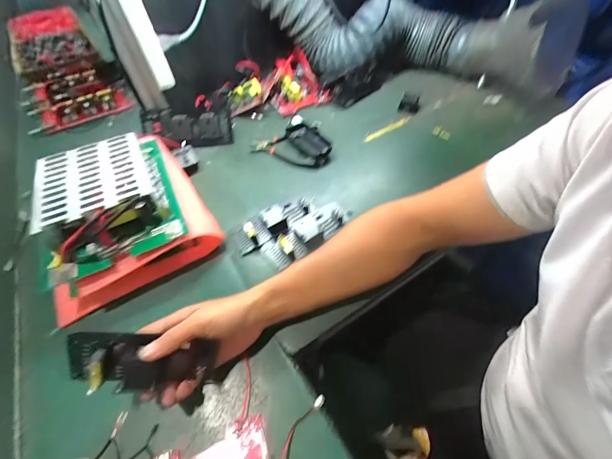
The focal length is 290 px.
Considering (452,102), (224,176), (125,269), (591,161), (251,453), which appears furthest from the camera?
(452,102)

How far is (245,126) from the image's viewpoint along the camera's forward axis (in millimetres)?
648

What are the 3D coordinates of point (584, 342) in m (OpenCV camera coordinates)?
(0.219, 0.088, 0.227)

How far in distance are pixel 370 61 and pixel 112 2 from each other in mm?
498

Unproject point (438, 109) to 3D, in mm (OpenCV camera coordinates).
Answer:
(292, -265, 640)

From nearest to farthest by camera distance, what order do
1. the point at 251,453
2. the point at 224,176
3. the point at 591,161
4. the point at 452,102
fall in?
the point at 591,161
the point at 251,453
the point at 224,176
the point at 452,102

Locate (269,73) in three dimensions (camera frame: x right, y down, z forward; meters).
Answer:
(-0.084, -0.359, 0.670)

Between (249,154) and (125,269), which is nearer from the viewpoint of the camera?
(125,269)

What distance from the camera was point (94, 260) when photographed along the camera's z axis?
14.94 inches

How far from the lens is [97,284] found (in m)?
0.37

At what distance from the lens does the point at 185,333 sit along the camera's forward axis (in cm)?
28.9

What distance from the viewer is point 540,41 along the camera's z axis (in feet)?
1.67

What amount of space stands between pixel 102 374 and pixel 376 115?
27.06 inches

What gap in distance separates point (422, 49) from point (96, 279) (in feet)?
2.65

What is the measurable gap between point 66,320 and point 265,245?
11.04 inches

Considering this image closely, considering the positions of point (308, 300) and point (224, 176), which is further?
point (224, 176)

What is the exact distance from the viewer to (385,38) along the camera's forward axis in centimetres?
64.4

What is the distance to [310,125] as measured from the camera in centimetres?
61.7

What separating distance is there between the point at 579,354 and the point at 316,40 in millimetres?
749

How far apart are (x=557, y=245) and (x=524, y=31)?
0.55 metres

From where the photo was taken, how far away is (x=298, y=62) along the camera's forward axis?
0.73 m

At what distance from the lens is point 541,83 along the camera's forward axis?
22.44 inches

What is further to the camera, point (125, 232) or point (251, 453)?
point (125, 232)
